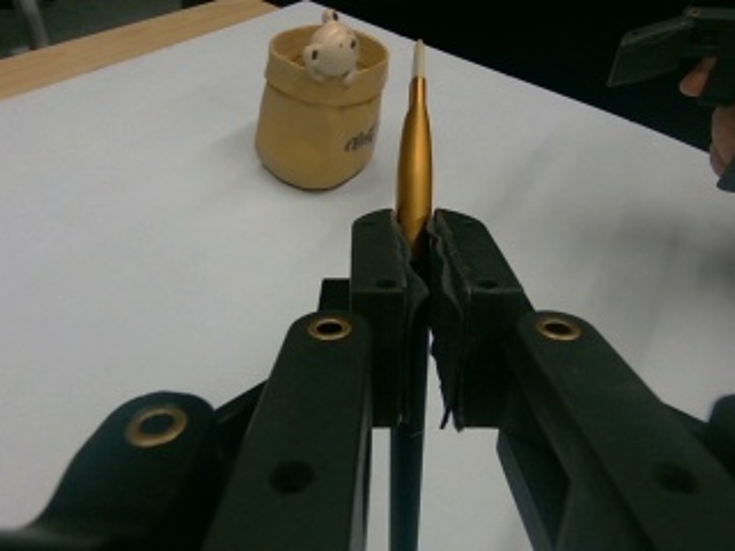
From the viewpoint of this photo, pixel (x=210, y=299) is 10 in away.
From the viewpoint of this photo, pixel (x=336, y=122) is 12 in away.
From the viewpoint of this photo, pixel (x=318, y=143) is 12 in away.
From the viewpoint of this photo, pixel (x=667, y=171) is 16 in away.
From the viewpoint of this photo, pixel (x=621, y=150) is 17 in away.
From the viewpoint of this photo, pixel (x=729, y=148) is 11 in away.
